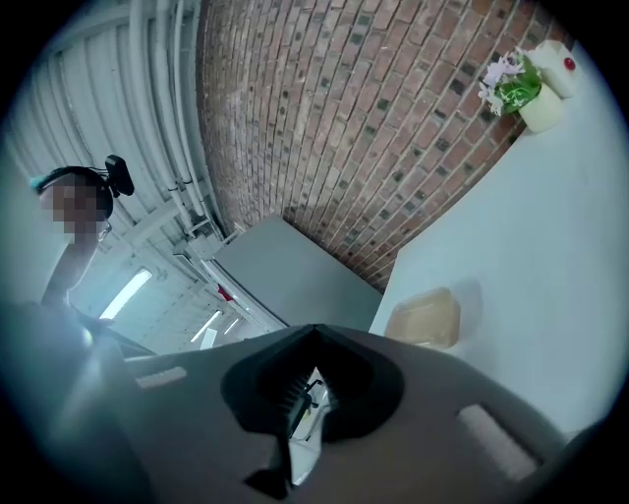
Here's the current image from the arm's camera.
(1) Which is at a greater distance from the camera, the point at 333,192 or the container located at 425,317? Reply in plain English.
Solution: Looking at the point at 333,192 and the container located at 425,317, the one further back is the point at 333,192.
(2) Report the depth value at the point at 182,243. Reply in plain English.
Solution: Along the camera's viewing axis, the point at 182,243 is 1689 millimetres out.
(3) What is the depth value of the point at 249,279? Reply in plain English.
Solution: Along the camera's viewing axis, the point at 249,279 is 691 millimetres out.
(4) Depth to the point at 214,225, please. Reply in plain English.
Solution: From the lens, the point at 214,225 is about 1801 millimetres away.
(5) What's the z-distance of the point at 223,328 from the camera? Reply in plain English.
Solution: The point at 223,328 sits 3734 millimetres from the camera.
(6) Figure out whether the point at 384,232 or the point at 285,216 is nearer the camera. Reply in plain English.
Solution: Between the point at 285,216 and the point at 384,232, the one that comes first in depth is the point at 384,232.
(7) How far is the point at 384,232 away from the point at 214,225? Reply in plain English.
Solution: The distance separating the point at 384,232 and the point at 214,225 is roughly 2064 millimetres.
